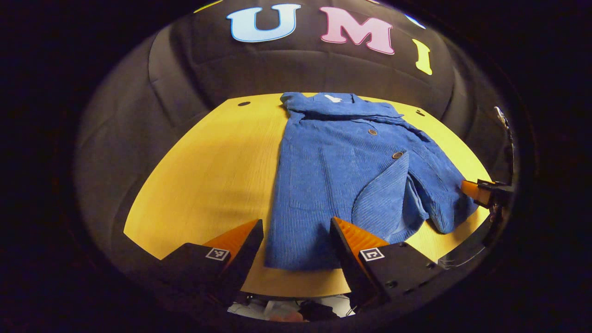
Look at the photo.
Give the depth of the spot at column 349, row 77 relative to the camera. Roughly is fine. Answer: Close to 21 in.
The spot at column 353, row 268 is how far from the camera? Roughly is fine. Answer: It's 3 in away.
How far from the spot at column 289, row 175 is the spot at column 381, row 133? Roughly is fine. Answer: Straight line: 10 in.
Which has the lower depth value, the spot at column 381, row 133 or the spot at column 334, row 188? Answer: That would be the spot at column 334, row 188.
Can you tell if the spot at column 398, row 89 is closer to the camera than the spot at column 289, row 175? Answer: No.
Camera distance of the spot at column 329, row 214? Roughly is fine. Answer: Estimated at 7 in.
